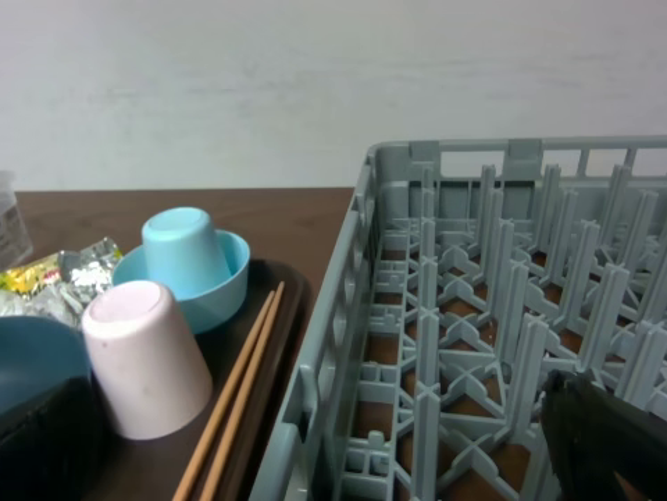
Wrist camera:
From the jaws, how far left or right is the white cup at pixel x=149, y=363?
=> 3.8 in to the left
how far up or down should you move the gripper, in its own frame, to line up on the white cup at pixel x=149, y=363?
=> 4.0 in down
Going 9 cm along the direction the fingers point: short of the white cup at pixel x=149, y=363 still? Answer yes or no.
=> yes
